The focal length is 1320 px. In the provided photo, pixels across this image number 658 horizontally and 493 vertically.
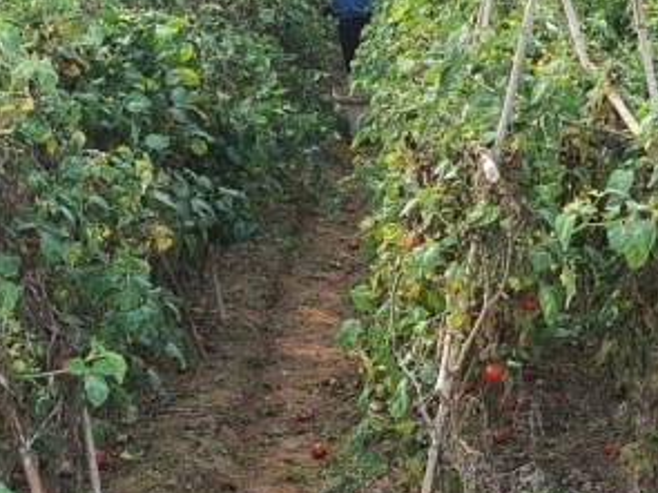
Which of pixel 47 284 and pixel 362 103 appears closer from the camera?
pixel 47 284

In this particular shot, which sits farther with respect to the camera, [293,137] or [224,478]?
[293,137]

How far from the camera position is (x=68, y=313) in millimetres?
3840

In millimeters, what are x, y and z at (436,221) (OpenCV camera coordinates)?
(296, -67, 3625)

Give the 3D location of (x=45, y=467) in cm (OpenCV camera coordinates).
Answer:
(-79, 62, 385)

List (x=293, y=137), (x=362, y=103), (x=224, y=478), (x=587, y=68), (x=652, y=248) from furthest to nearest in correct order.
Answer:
1. (x=362, y=103)
2. (x=293, y=137)
3. (x=224, y=478)
4. (x=587, y=68)
5. (x=652, y=248)

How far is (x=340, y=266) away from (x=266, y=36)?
1.60 m

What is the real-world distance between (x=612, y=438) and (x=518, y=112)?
132 centimetres

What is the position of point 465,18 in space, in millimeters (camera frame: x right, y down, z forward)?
(579, -964, 5594)

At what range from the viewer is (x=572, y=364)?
4774 mm

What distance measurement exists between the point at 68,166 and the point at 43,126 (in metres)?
0.20

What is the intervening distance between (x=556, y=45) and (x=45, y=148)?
1677 mm

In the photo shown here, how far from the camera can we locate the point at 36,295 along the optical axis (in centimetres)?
365

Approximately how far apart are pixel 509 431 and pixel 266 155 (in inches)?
89.2

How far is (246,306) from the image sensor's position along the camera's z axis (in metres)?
6.57

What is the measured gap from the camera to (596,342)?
417 centimetres

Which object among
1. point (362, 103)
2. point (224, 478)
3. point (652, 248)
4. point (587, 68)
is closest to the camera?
point (652, 248)

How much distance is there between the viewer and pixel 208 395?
553cm

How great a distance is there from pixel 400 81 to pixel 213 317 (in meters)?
1.58

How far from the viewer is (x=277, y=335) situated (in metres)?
6.35

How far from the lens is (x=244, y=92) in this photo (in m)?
6.29

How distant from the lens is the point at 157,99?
205 inches
